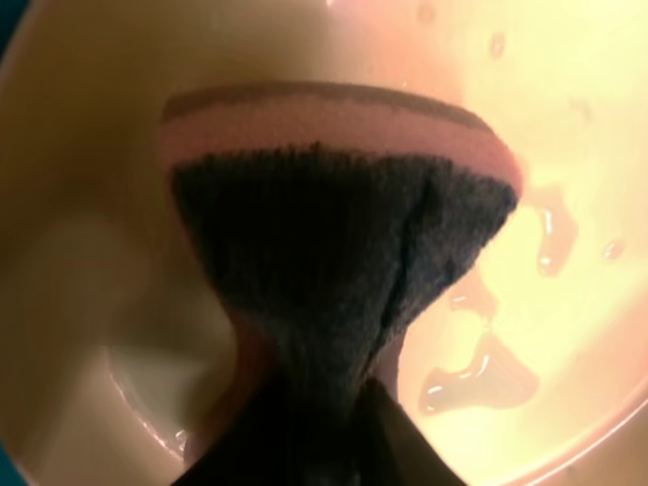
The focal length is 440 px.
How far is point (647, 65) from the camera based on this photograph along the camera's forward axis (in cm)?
8.9

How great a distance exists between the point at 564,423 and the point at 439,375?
0.167 feet

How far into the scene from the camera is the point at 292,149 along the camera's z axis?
7.0 centimetres

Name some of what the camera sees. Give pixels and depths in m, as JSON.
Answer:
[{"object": "sponge", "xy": [339, 216], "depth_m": 0.067}]

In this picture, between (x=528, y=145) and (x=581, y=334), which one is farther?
(x=581, y=334)

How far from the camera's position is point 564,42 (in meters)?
0.08

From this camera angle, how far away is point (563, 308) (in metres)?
0.11

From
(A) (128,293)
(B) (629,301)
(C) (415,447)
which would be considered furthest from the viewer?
(B) (629,301)

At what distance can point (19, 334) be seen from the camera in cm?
8.2

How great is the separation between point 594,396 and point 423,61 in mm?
113

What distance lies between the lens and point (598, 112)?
3.59 inches

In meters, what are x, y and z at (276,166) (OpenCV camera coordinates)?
(-0.007, -0.012, 0.067)

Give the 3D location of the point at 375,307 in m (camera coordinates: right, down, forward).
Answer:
(0.009, 0.011, 0.072)

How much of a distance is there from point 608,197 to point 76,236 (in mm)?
114

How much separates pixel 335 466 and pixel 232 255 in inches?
1.66

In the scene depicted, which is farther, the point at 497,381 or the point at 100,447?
the point at 497,381

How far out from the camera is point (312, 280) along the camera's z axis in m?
0.07

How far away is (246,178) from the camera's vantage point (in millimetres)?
68
